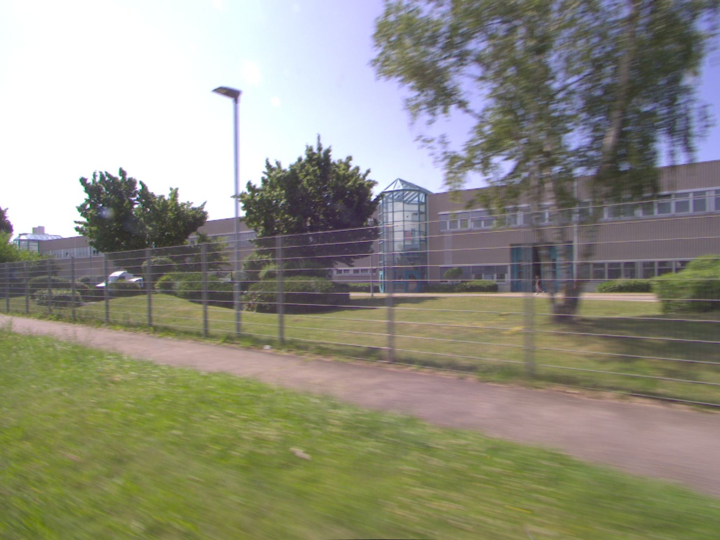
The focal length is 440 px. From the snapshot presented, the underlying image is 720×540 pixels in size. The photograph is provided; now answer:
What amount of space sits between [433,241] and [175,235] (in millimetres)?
26190

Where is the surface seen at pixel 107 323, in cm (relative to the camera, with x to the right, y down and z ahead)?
(-726, 149, 1307)

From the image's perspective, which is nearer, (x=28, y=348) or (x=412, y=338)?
(x=412, y=338)

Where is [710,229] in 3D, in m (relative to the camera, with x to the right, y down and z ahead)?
(28.10, -3.15, 34.28)

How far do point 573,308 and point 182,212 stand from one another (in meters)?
27.5

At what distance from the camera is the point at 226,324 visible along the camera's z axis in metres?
11.3

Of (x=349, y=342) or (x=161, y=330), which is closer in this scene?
(x=349, y=342)

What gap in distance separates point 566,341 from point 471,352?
4.88 ft

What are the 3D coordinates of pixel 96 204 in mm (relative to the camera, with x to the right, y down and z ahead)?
(-16996, -4090, 29472)

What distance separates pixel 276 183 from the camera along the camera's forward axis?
81.1 ft

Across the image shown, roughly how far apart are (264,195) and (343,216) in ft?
13.9

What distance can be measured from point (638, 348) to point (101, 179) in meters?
33.6

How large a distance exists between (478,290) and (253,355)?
36.0 meters

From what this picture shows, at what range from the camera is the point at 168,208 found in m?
29.3

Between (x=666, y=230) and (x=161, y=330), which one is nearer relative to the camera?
(x=161, y=330)

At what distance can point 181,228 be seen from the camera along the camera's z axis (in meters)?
31.3

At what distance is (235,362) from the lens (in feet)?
24.5

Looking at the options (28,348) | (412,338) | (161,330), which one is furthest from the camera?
(161,330)

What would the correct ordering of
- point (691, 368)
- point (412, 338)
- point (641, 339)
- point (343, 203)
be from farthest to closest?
1. point (343, 203)
2. point (412, 338)
3. point (641, 339)
4. point (691, 368)

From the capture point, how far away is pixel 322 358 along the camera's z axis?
24.6ft

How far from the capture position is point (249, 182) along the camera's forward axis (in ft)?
77.5

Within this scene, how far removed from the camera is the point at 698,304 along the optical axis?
8.45 meters

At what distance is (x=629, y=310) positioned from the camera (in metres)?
15.6
